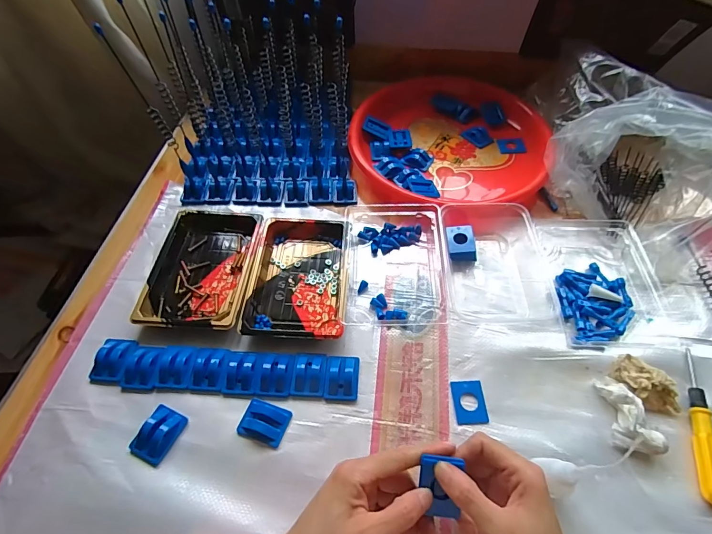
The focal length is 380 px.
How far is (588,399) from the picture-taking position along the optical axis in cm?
38.1

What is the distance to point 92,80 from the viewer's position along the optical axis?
73.7cm

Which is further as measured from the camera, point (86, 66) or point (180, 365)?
point (86, 66)

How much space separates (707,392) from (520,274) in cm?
21.5

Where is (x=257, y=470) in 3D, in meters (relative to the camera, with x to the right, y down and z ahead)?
(-0.090, 0.185, 0.353)

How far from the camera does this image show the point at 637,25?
1.948 ft

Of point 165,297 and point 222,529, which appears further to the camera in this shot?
point 165,297

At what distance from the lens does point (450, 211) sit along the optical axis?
49.0 cm

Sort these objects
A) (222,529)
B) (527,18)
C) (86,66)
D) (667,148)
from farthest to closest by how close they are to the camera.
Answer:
(86,66)
(527,18)
(667,148)
(222,529)

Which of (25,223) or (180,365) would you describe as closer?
(180,365)

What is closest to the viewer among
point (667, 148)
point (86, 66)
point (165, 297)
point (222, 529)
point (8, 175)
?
point (222, 529)

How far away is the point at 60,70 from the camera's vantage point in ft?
2.370

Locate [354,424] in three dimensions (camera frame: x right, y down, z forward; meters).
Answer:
(-0.001, 0.154, 0.373)

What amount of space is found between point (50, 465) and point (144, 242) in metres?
0.264

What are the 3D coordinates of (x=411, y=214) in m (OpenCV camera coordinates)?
(0.074, -0.068, 0.495)

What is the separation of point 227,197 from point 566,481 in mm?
506

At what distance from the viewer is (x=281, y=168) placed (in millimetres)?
572

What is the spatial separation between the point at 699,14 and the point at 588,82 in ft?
0.626

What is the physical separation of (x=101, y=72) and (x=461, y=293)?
76.6 centimetres

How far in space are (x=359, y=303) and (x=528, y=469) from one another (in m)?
0.232

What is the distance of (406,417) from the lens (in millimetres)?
374

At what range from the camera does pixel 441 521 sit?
1.073 feet

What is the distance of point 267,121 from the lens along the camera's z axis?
573 mm
